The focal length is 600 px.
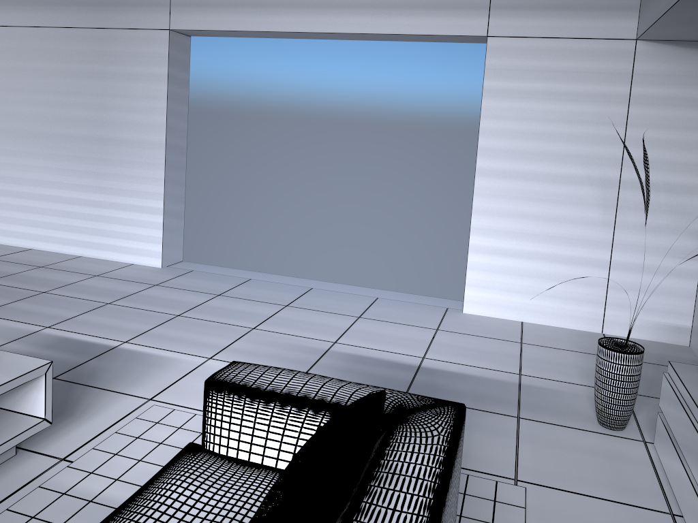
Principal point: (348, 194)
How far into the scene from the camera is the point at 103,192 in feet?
19.1

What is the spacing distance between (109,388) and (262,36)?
3.44 m

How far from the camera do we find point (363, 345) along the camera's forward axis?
4033 millimetres

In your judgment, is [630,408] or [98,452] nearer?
[98,452]

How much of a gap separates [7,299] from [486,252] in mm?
3681

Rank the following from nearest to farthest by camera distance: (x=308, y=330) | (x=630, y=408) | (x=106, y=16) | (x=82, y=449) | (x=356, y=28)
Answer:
(x=82, y=449) → (x=630, y=408) → (x=308, y=330) → (x=356, y=28) → (x=106, y=16)

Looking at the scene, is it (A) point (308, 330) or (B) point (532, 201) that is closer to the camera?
(A) point (308, 330)

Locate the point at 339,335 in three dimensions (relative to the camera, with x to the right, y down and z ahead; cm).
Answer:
(-6, 98, 420)

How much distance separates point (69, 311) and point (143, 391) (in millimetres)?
1510

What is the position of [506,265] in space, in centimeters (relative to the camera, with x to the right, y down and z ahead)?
(125, 57, 479)

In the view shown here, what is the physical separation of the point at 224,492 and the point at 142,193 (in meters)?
4.26

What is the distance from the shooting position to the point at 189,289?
5083 millimetres

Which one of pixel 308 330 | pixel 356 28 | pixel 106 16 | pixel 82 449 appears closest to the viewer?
pixel 82 449

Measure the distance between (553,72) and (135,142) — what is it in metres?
3.76

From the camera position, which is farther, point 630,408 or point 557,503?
point 630,408

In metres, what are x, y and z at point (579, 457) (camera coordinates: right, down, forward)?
(1.07, 1.22, 2.79)

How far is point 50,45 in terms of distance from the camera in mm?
5855

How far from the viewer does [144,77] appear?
220 inches

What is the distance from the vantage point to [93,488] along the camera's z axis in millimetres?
2313

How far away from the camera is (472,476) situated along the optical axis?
2568 mm

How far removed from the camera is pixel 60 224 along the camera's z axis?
6.01 meters

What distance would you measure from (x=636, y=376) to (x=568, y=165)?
6.48 feet

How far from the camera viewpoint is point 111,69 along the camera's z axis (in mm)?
5682
